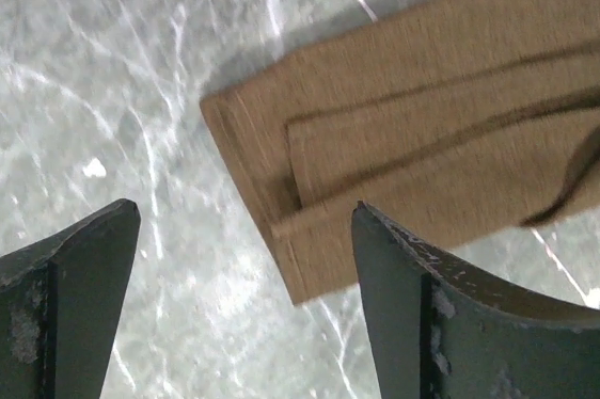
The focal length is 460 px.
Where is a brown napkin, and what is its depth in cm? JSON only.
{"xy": [461, 116], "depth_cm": 27.4}
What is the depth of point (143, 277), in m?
0.296
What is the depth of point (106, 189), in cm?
27.8
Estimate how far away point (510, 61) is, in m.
0.268
